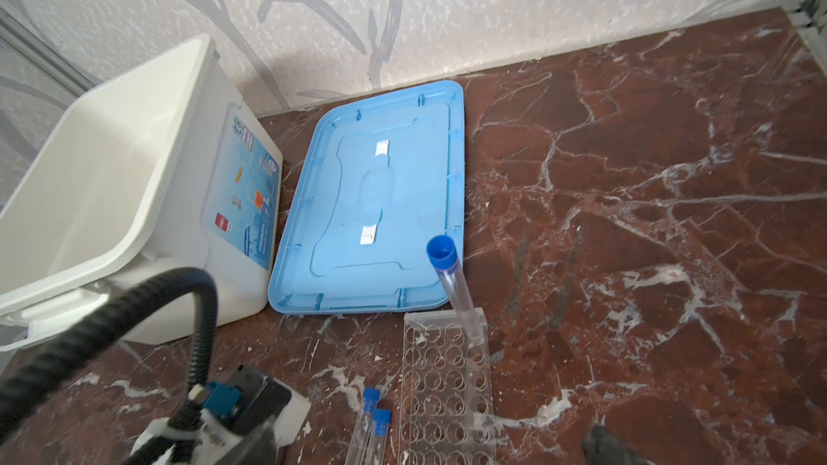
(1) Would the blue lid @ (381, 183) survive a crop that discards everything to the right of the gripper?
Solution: Yes
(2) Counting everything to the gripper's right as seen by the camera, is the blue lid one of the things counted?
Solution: No
